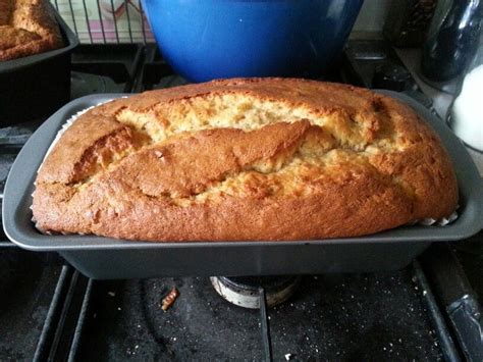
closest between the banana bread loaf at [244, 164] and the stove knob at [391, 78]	the banana bread loaf
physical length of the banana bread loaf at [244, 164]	23.8 cm
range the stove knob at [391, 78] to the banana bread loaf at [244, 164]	18.9 cm
